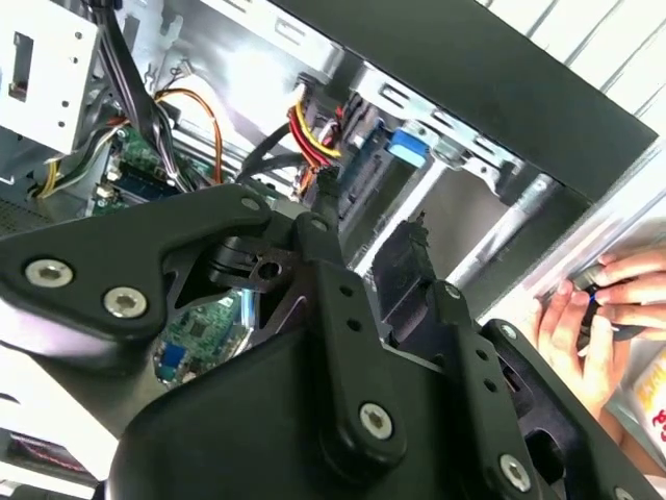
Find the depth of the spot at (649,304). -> 35.8 cm or so.
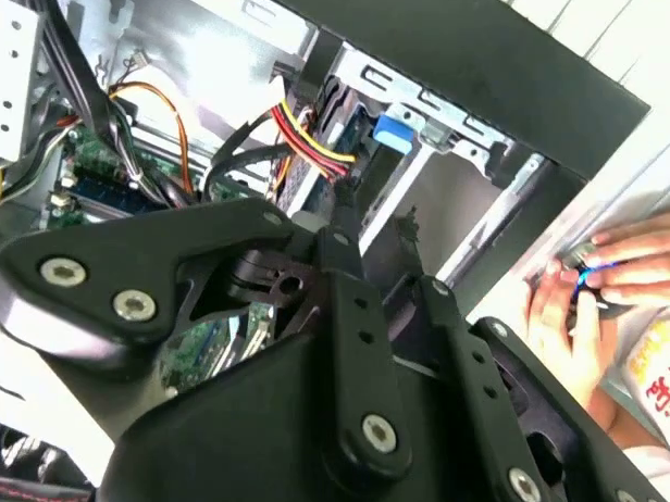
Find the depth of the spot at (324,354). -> 7.9 cm or so.
